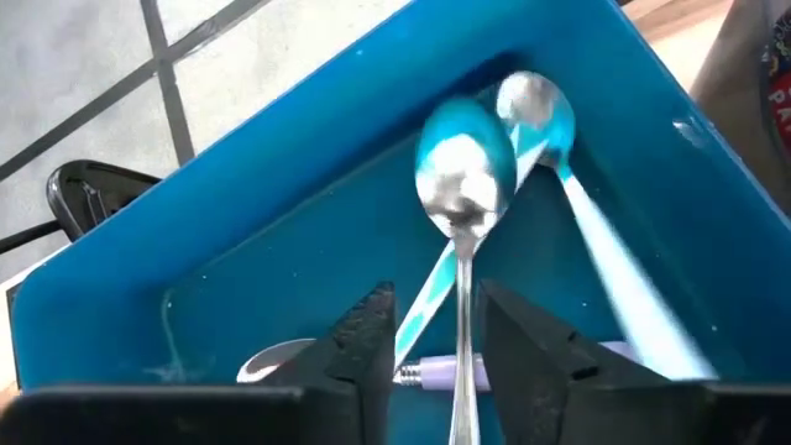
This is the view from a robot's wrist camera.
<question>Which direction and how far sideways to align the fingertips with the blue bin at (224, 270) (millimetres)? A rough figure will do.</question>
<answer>Left: 105 millimetres.</answer>
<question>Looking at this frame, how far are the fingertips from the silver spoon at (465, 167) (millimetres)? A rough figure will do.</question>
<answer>49 millimetres.</answer>
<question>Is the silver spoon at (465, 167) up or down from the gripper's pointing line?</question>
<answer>Up.</answer>
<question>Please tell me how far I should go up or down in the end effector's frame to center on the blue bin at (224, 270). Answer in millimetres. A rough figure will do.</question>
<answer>Down: 40 millimetres.</answer>
